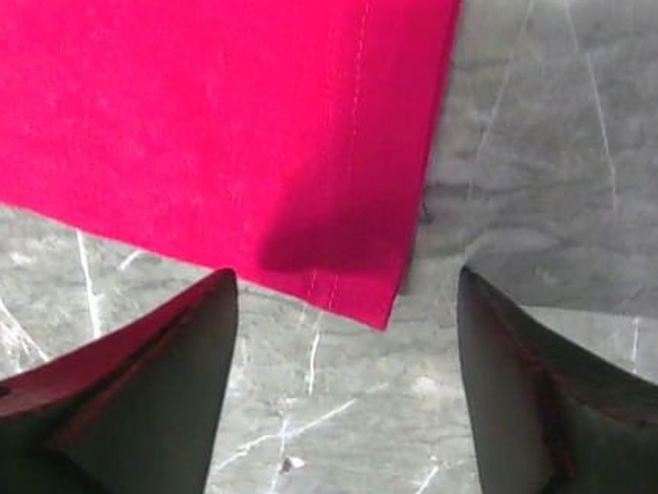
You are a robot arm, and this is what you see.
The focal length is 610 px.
Q: What distance separates the point at (390, 314) from the camera?
A: around 6.3 in
Q: Tell me the distance from the viewpoint to the point at (505, 453).
A: around 3.7 in
Q: Is the point at (532, 409) more remote from the camera than the point at (390, 442)? Reply YES or NO.
A: NO
Q: Relative to the camera, is the point at (365, 343) farther off than the point at (93, 483)? Reply YES or NO.
A: YES
Q: Where along the depth axis is the point at (592, 227), counting from the camera?
A: around 5.0 in
Q: how far apart the point at (93, 483) and the point at (390, 442)
A: around 5.7 in
Q: Say how far the point at (505, 453) is from the point at (390, 314).
A: around 2.6 in
